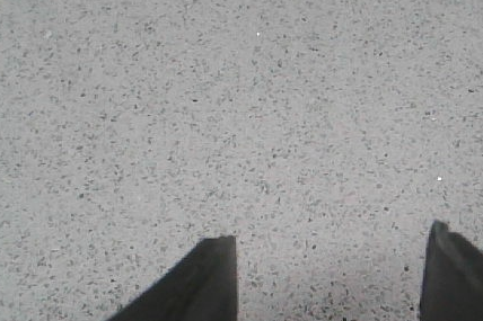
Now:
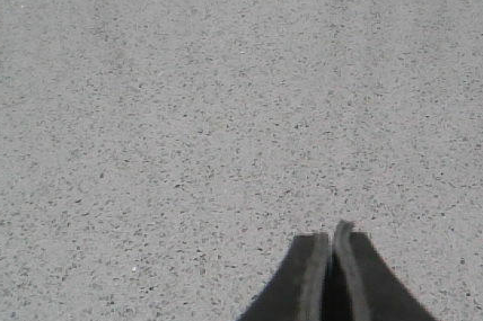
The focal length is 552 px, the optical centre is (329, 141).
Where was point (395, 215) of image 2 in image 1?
[333, 214]
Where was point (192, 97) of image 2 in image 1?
[90, 67]
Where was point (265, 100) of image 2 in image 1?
[179, 66]
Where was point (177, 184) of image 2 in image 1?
[82, 192]
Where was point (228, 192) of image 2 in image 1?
[142, 198]
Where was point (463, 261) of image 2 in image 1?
[407, 268]
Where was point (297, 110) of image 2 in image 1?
[218, 78]
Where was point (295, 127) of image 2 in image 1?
[216, 103]
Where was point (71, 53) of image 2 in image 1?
out of view
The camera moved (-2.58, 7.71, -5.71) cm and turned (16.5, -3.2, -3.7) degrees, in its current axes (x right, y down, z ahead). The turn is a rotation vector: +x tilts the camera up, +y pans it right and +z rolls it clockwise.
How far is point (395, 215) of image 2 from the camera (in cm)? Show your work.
Match in image 1: (333, 214)
Lens distortion: small
Without the rotation = (333, 214) rotated by (-16.5, 3.2, 3.7) degrees = (355, 389)
Disparity in y = 389 - 215 = 174 px
Pixels from centre = 389 - 141 = 248 px
Depth = (focal length * move down - pixels from centre * move ahead) / disparity = (552 * 7.71 - 248 * (-5.71)) / 174 = (4255.92 - (-1416.08)) / 174 = 5672 / 174 = 32.6 cm
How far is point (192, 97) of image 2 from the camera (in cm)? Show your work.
Match in image 1: (90, 67)
Lens distortion: small
Without the rotation = (90, 67) rotated by (-16.5, 3.2, 3.7) degrees = (126, 213)
Disparity in y = 213 - 97 = 116 px
Pixels from centre = 213 - 141 = 72 px
Depth = (focal length * move down - pixels from centre * move ahead) / disparity = (552 * 7.71 - 72 * (-5.71)) / 116 = (4255.92 - (-411.12)) / 116 = 4667.04 / 116 = 40.2 cm
